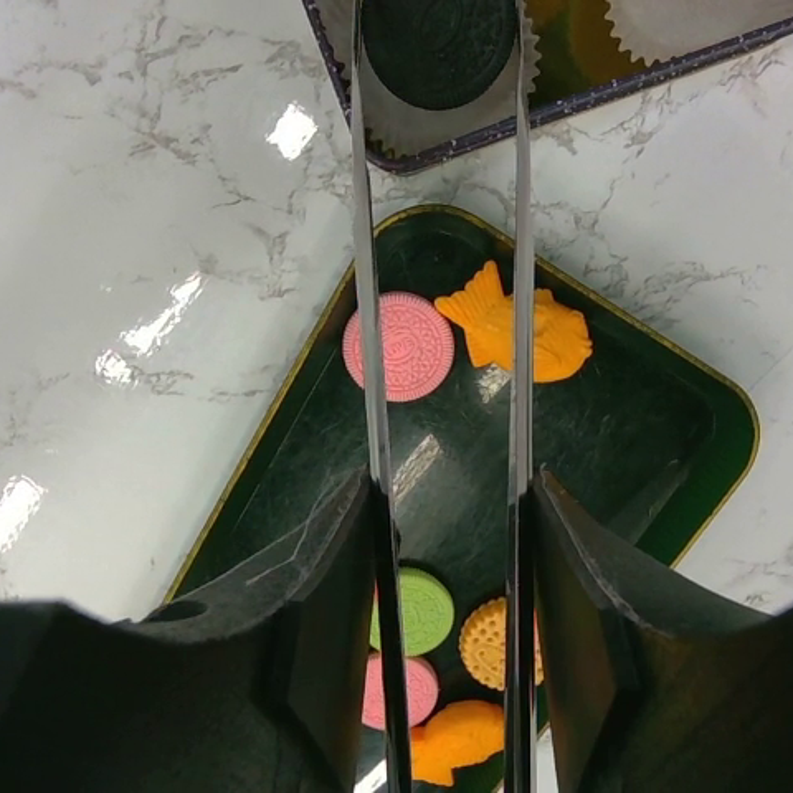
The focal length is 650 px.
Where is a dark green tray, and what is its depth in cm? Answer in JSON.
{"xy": [646, 428], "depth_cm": 28.4}
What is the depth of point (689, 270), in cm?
26.7
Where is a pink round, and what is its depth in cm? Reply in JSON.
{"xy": [418, 337], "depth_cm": 25.8}
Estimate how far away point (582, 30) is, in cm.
21.5
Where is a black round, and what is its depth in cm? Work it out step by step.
Pixel: (436, 50)
Edges: (369, 55), (509, 55)
Apparent span = 509 − 369 = 140 px
Physical span ≈ 4.2 cm
Depth = focal length × physical span ÷ apparent span = 650 × 4.2 ÷ 140 = 19.5 cm
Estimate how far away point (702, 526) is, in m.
0.275
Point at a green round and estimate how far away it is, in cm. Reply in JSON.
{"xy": [425, 602], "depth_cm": 29.2}
